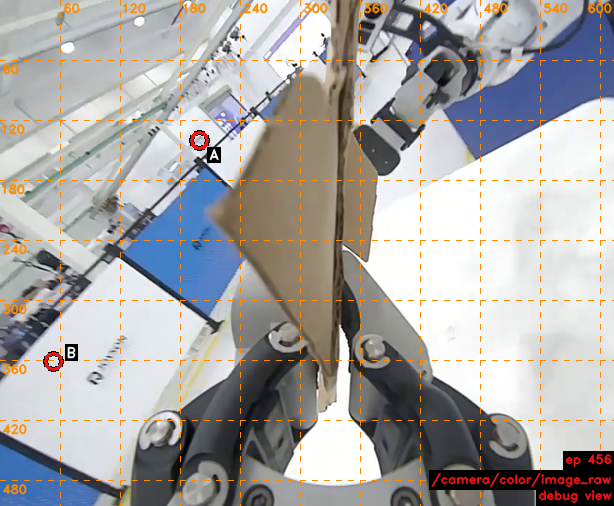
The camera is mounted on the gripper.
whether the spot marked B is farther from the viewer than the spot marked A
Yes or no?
no
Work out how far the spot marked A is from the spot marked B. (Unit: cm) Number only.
549
